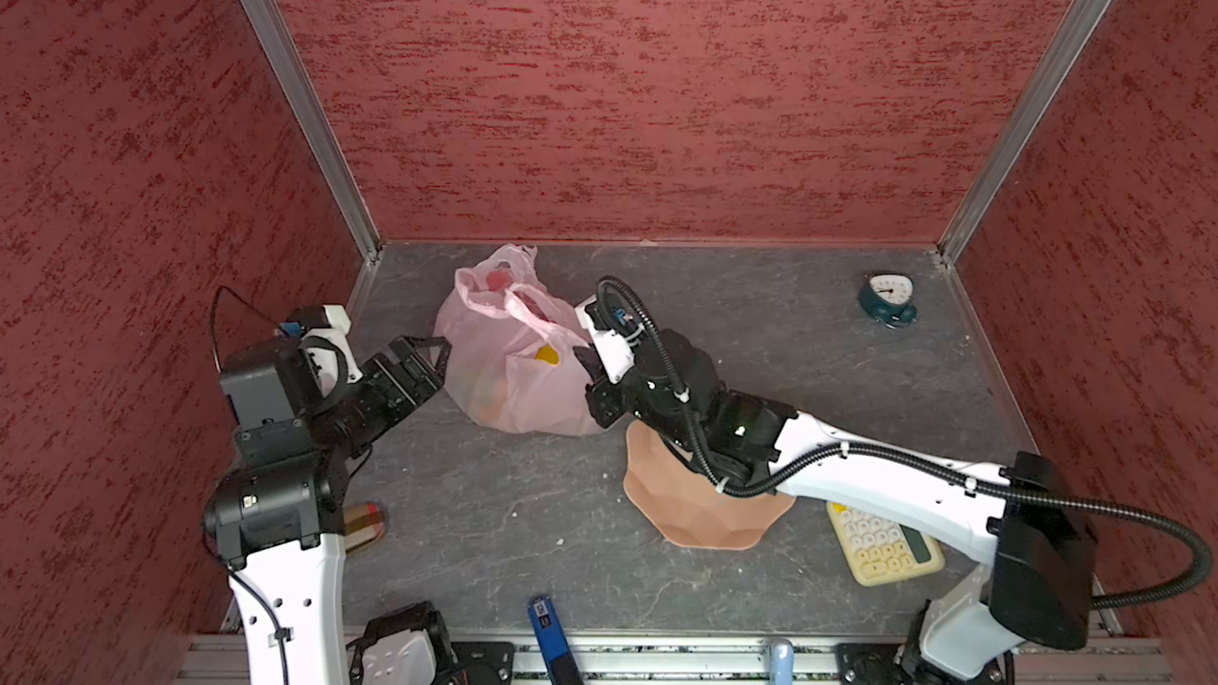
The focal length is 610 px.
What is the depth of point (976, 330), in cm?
118.0
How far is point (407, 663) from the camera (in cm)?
60.0
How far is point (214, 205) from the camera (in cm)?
80.8
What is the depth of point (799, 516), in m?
0.894
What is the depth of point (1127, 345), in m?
0.830
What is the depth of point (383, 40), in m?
0.940
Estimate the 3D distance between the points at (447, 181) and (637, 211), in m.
0.369
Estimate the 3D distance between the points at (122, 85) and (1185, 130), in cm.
124.2
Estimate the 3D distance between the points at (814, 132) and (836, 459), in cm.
71.1
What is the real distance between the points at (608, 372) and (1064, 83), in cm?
87.8
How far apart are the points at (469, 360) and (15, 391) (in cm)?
47.2
